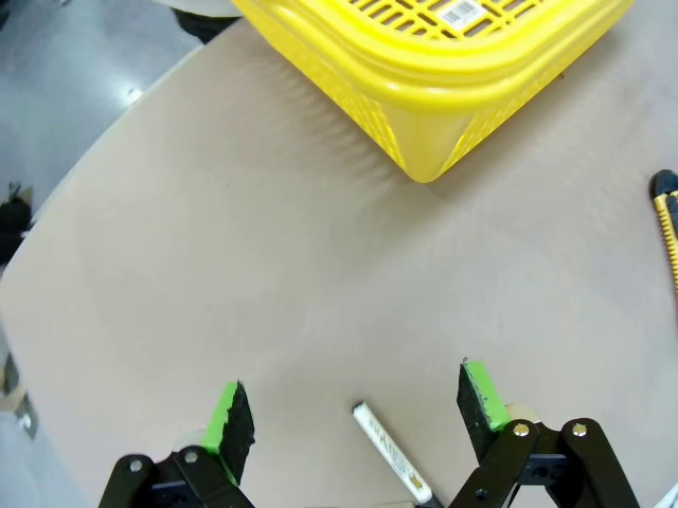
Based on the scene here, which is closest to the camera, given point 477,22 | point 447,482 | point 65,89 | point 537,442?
point 537,442

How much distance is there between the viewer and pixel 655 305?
0.222m

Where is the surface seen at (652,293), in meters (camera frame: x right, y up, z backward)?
(0.243, -0.028, -0.224)

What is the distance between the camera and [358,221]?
268mm

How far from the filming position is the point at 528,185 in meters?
0.251

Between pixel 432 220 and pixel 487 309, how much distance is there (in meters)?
0.072

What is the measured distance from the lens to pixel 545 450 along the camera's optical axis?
84 mm

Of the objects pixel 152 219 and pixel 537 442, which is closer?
pixel 537 442

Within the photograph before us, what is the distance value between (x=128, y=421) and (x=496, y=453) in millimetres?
314

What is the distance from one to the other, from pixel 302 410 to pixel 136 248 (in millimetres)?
192

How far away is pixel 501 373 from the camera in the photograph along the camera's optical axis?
0.239 meters

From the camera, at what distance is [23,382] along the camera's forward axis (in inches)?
12.20

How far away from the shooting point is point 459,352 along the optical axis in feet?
0.807

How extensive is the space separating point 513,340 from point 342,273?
128mm

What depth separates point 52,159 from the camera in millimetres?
1446

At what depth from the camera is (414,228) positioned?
26.1 cm

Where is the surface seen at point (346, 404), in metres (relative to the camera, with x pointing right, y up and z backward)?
(0.007, -0.103, -0.254)

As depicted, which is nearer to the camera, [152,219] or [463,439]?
[463,439]

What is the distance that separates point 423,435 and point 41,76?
8.334ft

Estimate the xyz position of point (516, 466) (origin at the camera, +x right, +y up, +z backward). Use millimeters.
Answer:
(43, -50, -75)

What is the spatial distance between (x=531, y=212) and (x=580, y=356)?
0.363ft

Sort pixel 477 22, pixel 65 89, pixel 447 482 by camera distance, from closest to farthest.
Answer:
pixel 447 482 → pixel 477 22 → pixel 65 89

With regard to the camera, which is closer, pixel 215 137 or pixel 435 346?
pixel 435 346
